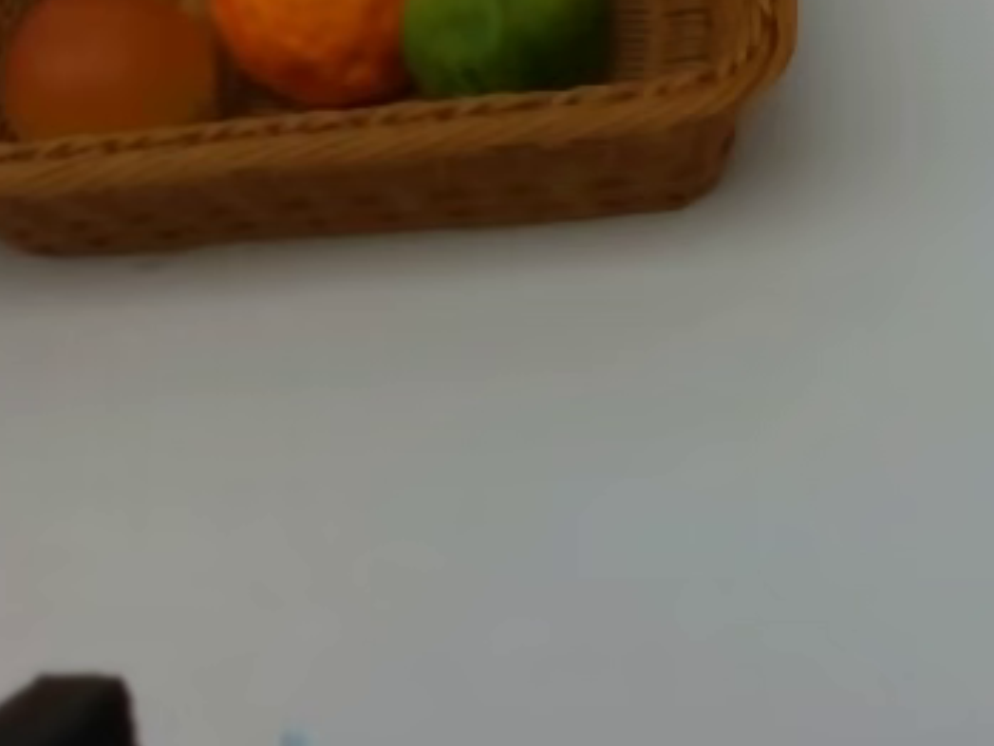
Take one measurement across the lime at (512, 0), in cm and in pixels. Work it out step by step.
True span ≈ 6.3 cm
Edges: (408, 0), (610, 0)
Span in pixels = 610 - 408 = 202 px
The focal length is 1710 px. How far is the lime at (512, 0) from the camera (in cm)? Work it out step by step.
Depth = focal length * true span / span in pixels = 1710 * 6.3 / 202 = 53.3 cm
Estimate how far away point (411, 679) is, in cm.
43.9
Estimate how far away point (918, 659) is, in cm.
42.6
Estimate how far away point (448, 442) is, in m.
0.492
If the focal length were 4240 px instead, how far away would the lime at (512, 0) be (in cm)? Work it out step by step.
Depth = focal length * true span / span in pixels = 4240 * 6.3 / 202 = 132.2 cm
